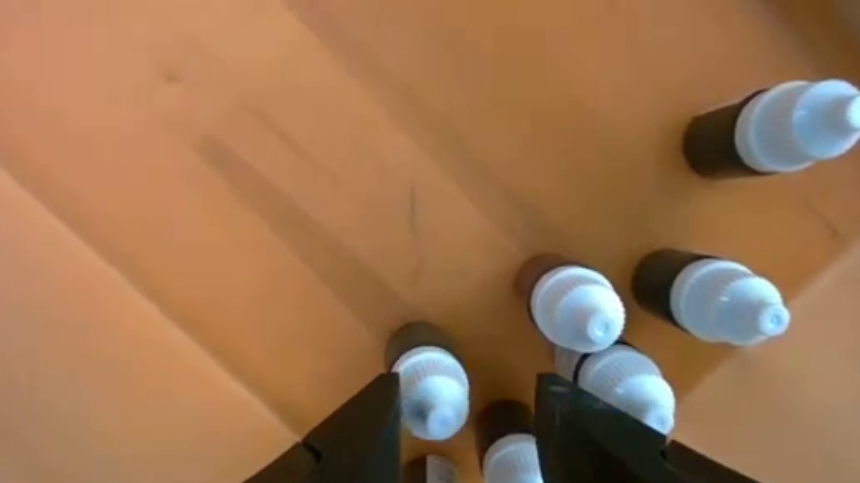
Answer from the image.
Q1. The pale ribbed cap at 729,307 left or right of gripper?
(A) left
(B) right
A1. B

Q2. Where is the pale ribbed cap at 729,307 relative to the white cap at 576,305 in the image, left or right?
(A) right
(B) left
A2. A

